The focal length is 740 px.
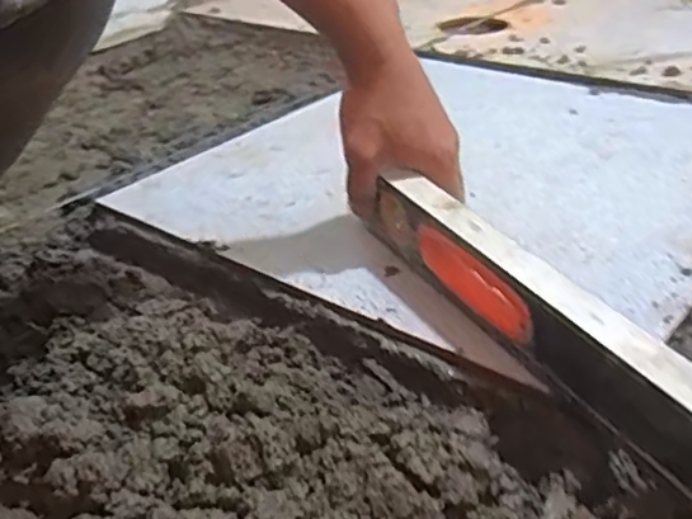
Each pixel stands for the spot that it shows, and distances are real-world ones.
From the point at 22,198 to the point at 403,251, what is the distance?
45.4cm

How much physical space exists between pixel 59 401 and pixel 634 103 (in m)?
0.647

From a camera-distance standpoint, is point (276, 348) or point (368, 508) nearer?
point (368, 508)

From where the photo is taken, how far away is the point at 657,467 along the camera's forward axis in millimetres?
349

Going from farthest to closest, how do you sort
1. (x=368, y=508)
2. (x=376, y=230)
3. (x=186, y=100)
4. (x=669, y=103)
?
(x=186, y=100) → (x=669, y=103) → (x=376, y=230) → (x=368, y=508)

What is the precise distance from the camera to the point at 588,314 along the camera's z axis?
14.65 inches

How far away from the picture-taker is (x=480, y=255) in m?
0.439

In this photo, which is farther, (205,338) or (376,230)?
(376,230)

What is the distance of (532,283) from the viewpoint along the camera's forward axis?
1.314ft

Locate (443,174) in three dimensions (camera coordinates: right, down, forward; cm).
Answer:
(7.1, -6.0, 53.0)

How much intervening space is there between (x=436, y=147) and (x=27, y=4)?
0.293 meters

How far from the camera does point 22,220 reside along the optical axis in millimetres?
769

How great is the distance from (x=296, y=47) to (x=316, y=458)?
2.837 feet

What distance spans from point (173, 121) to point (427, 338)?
1.976 feet

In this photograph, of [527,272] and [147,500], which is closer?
[147,500]

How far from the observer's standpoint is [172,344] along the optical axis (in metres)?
0.460

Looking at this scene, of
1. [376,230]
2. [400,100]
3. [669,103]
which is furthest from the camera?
[669,103]

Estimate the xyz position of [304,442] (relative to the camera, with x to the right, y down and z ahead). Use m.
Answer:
(-0.022, 0.097, 0.388)

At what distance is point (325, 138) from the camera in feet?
2.545

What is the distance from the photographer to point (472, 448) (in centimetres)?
37.4

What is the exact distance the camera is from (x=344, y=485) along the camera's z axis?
0.368 metres

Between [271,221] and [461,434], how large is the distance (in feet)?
0.992

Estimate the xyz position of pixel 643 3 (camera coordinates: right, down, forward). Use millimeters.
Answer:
(455, -388, 1128)
